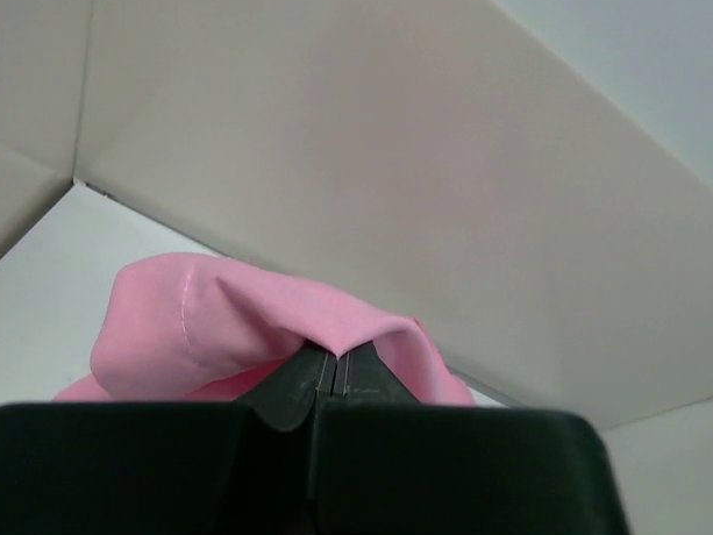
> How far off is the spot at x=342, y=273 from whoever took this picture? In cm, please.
78.4 cm.
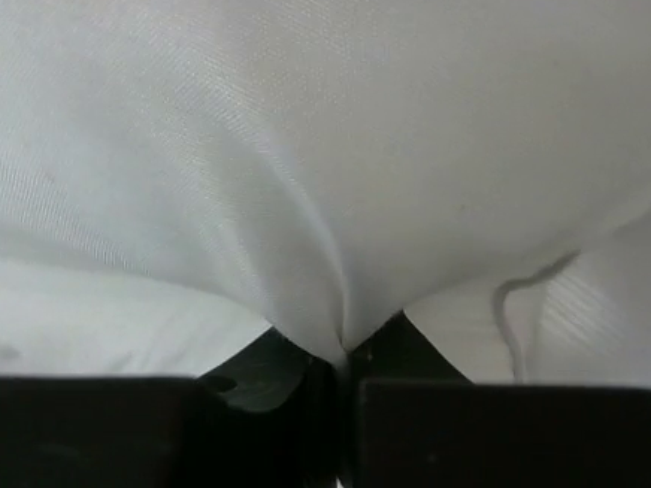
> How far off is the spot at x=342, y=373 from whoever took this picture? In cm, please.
8.2 cm.
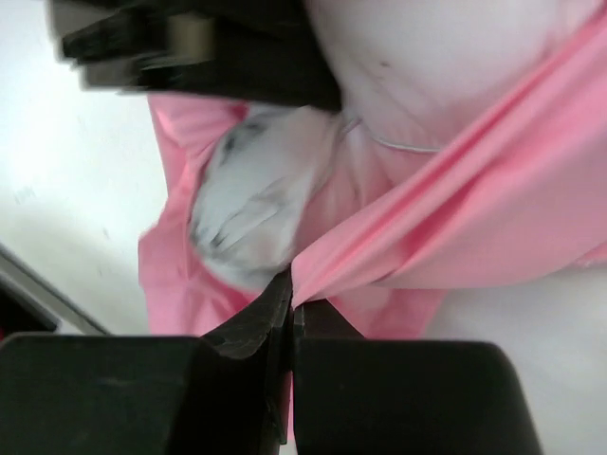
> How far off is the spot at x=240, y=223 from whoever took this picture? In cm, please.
14.8 cm.
